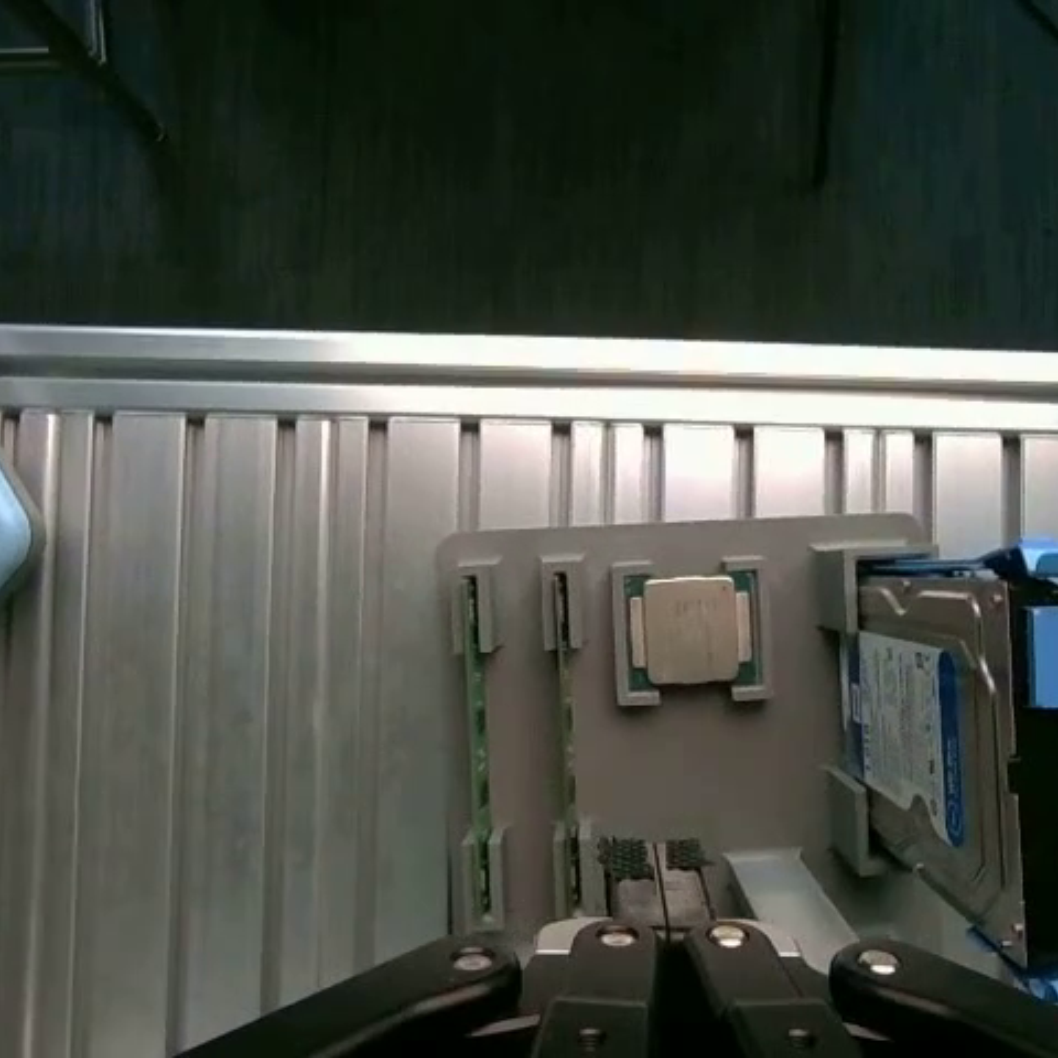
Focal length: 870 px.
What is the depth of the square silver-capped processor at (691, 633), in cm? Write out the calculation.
Real size ≈ 4.3 cm
Edge pixels: (688, 579), (695, 684)
Apparent size = √((695 − 688)² + (684 − 579)²) = 105 px
Distance = focal length × real size / apparent size = 870 × 4.3 / 105 = 35.6 cm
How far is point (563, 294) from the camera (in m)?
1.221
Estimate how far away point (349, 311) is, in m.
1.206
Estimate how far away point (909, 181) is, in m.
1.257
